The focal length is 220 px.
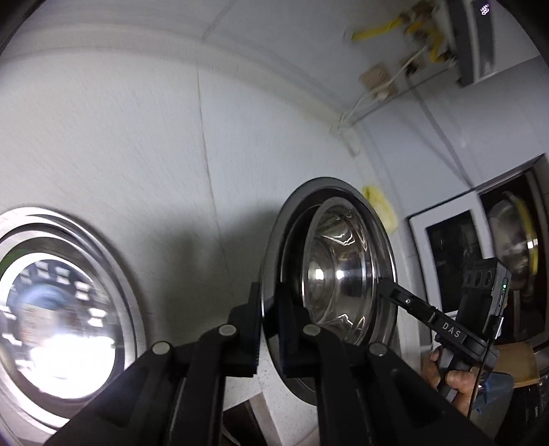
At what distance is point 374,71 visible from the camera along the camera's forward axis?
0.43 metres

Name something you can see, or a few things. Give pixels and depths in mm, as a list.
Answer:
- round steel plate (386, 248): 208 mm

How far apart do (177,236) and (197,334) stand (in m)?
0.10

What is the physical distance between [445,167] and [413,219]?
0.19m

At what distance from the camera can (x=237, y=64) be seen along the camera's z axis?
0.35 metres

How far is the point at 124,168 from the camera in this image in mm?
191

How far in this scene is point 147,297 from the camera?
0.17 m

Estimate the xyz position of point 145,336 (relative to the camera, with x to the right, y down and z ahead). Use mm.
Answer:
(-118, 103, 151)

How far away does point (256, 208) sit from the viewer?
0.982ft

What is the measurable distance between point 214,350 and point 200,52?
1.495 feet

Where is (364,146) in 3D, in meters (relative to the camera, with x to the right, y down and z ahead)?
(0.305, -0.261, 0.657)

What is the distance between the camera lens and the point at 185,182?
240mm

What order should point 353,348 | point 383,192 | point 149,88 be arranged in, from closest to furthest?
point 353,348, point 149,88, point 383,192

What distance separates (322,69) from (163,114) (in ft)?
1.29

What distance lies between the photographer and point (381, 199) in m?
0.57

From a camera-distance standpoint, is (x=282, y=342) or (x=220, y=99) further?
(x=220, y=99)

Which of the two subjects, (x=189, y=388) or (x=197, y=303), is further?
(x=197, y=303)

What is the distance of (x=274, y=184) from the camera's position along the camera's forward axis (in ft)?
1.13
